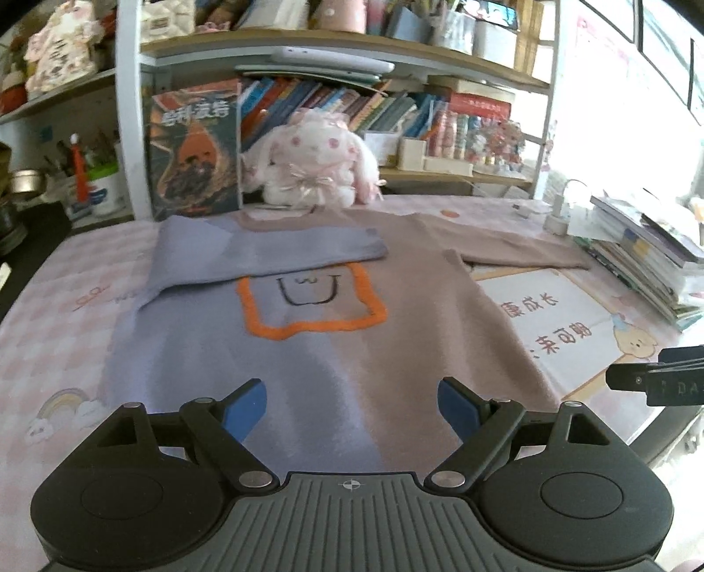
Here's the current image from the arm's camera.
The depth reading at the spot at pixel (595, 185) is 40.3 inches.
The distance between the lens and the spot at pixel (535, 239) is 20.9 inches.
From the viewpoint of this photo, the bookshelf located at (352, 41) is 18.1 inches away.
